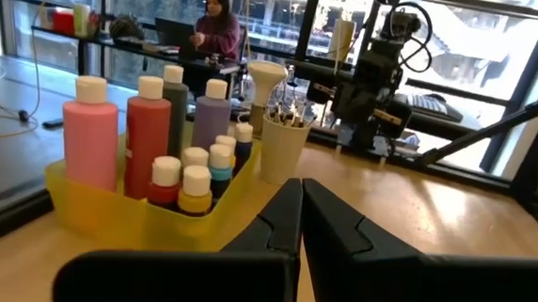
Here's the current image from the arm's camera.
Prompt: hey, quick one: if someone slid the cup over to the tall pink bottle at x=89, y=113, would it be getting closer to the camera or farther from it?
Response: closer

Prompt: Could you check if the tall pink bottle is to the left or right of the cup in this image?
Response: left

